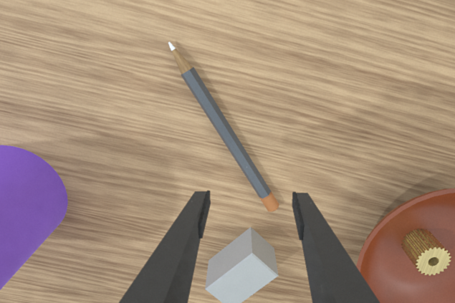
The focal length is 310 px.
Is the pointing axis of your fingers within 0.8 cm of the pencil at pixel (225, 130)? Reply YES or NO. NO
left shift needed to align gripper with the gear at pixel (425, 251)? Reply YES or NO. NO
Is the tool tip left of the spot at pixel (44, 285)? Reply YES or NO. NO
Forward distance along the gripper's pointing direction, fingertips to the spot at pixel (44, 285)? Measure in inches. roughly 2.3 in
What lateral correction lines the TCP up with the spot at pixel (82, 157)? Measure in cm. 10.8 cm left
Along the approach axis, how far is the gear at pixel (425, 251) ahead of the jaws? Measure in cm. roughly 4.5 cm
